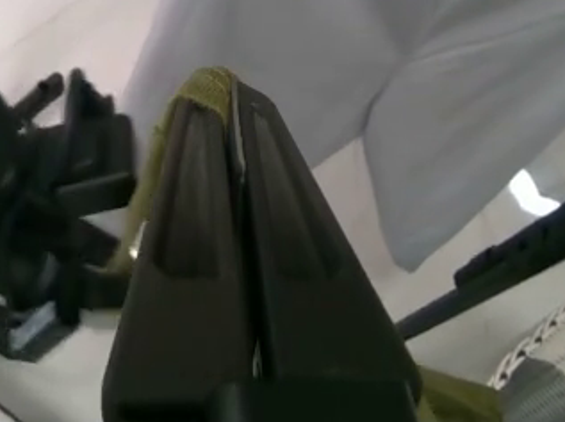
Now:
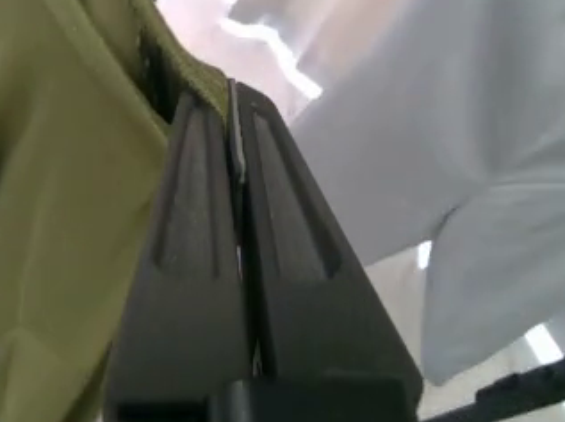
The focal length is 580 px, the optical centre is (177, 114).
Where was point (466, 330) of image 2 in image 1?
[425, 208]
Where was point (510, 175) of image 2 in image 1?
[427, 50]
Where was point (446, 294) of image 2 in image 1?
[395, 182]
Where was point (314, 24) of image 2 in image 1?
out of view
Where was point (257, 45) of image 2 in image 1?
out of view
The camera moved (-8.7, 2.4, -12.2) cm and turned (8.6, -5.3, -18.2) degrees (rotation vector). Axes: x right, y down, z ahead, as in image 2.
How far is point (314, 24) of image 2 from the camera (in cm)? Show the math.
In image 1: out of view, so can't triangulate
Estimated depth ≈ 153.3 cm
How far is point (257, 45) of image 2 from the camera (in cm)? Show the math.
In image 1: out of view, so can't triangulate
Estimated depth ≈ 164.8 cm
